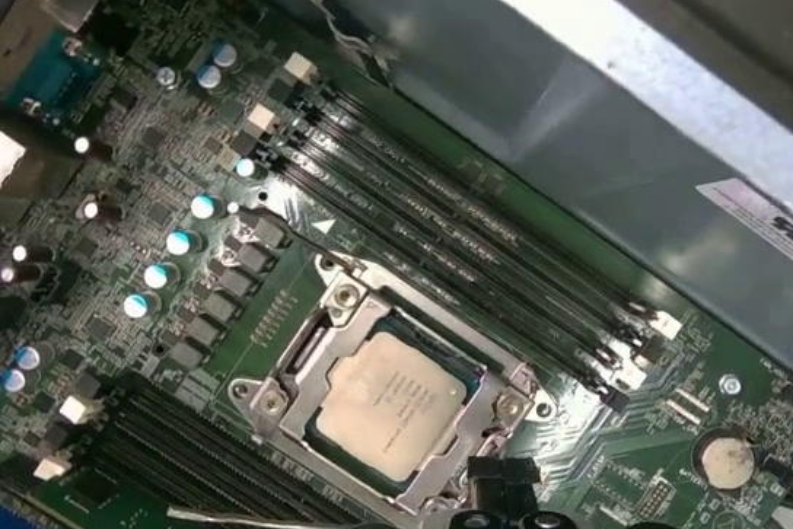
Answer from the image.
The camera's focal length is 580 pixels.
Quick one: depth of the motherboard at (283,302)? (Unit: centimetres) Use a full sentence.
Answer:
The motherboard at (283,302) lies at roughly 20.8 centimetres from the camera.
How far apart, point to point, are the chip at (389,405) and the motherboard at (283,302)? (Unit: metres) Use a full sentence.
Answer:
In the real scene, the chip at (389,405) and the motherboard at (283,302) are separated by 0.053 metres, point to point.
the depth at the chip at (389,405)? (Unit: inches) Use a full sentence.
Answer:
From the viewpoint of this photo, the chip at (389,405) is 8.0 inches away.
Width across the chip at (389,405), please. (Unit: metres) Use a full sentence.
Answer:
The real-world width of the chip at (389,405) is close to 0.049 metres.
